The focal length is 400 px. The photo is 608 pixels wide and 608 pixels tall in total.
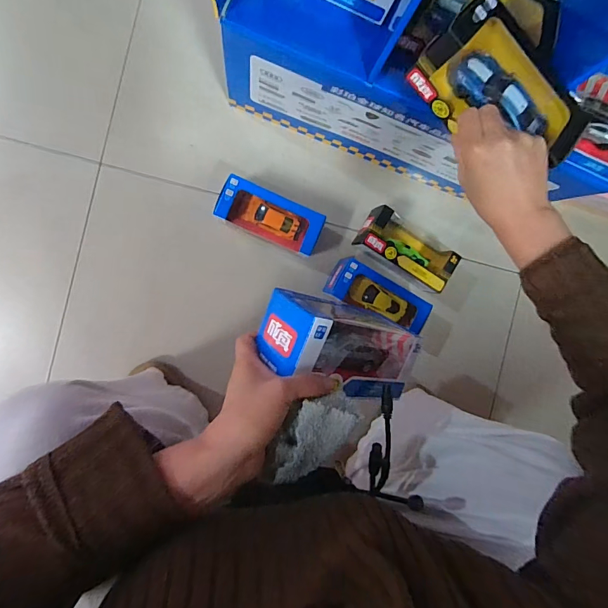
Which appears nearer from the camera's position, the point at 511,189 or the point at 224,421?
the point at 224,421

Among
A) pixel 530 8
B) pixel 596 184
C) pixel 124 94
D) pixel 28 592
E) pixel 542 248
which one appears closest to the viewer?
pixel 28 592

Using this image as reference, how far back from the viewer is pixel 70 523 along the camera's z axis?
26.2cm

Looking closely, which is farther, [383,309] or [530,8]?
[383,309]

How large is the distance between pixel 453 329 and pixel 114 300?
2.053 feet

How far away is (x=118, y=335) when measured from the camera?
2.264 feet

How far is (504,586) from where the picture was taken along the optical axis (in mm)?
233

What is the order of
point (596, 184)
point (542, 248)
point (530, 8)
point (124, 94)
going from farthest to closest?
1. point (124, 94)
2. point (596, 184)
3. point (530, 8)
4. point (542, 248)

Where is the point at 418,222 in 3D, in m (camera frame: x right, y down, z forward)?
(0.224, -0.160, 0.757)

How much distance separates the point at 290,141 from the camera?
0.68 m

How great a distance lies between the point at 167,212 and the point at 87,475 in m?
0.49

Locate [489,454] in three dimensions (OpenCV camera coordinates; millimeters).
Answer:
(183, 148, 401)

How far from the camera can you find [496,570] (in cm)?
24.6

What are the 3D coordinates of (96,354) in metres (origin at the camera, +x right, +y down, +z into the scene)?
(-0.352, 0.084, 0.684)

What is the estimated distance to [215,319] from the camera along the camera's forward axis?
725 mm

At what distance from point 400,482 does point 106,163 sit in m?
0.64

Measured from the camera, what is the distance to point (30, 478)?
0.897ft

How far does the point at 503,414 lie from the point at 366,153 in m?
0.59

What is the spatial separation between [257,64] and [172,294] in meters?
0.40

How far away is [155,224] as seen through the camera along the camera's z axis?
2.207 ft

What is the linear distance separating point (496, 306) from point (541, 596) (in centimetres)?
63.3

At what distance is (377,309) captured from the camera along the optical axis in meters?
0.70
